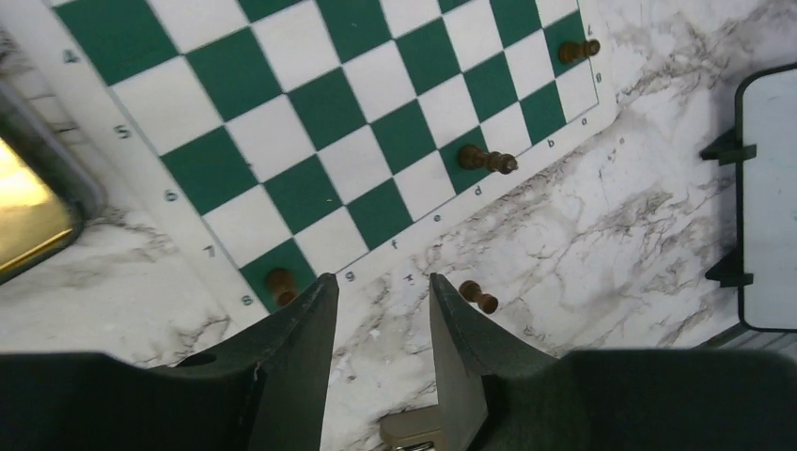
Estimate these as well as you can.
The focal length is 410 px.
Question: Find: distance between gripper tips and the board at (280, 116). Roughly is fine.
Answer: Roughly 13 cm

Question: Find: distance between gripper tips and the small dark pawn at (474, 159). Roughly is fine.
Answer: Roughly 15 cm

